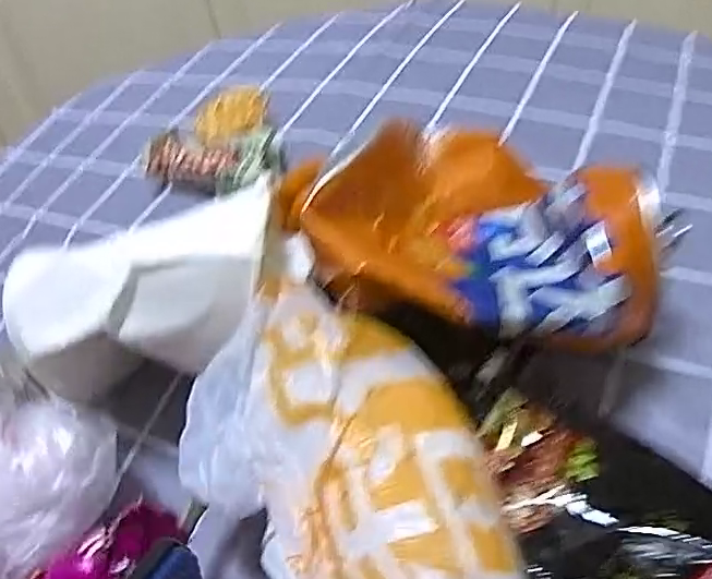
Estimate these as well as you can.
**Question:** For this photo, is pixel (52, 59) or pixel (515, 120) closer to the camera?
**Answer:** Pixel (515, 120).

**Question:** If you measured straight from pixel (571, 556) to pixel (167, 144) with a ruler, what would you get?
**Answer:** 24.0 centimetres.

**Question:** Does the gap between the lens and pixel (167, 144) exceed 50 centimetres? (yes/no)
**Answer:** No.

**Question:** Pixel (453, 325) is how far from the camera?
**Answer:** 18.1 centimetres.

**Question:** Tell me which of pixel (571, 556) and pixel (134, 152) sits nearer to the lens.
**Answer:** Pixel (571, 556).

